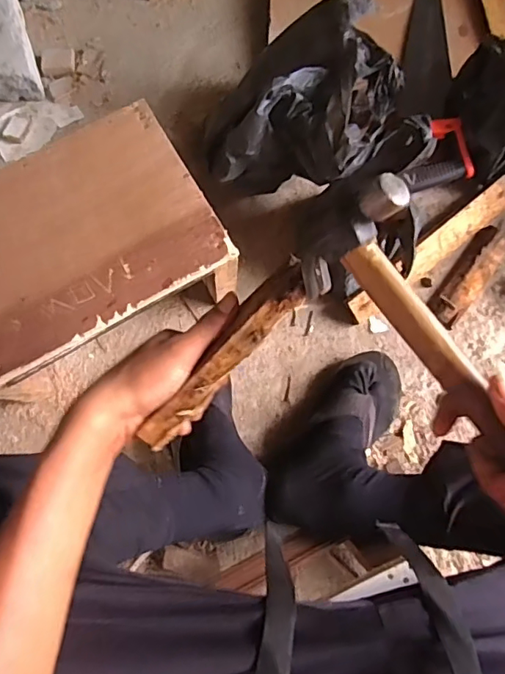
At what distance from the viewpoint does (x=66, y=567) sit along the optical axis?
13.45 inches

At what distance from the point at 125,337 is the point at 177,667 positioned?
461 mm

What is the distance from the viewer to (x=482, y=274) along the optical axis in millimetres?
772

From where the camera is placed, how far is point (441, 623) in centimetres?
42.6

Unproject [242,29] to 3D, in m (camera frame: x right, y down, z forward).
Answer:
(-0.017, -0.535, 0.857)

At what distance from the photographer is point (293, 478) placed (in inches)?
26.05

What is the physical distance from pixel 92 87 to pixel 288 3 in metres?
0.36

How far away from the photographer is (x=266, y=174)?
0.67 metres

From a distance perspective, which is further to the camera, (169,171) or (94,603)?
(169,171)

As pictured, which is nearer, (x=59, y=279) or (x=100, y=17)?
(x=59, y=279)

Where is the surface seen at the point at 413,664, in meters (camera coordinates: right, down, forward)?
(0.119, 0.242, 0.419)

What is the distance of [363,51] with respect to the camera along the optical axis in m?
0.60

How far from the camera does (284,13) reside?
82.4cm

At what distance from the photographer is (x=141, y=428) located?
0.39m

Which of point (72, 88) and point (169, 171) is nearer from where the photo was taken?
point (169, 171)

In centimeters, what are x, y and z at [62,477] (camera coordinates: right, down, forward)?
(-12.5, 9.1, 34.0)

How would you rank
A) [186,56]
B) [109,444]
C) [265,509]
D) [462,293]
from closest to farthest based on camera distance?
[109,444] → [265,509] → [462,293] → [186,56]

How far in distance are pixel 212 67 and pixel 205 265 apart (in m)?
0.47

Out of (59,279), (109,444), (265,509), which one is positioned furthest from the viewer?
(265,509)

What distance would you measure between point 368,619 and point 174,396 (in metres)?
0.23

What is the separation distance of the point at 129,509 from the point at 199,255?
0.27 metres

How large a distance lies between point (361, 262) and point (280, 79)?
14.06 inches

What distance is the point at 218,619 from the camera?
1.366 ft
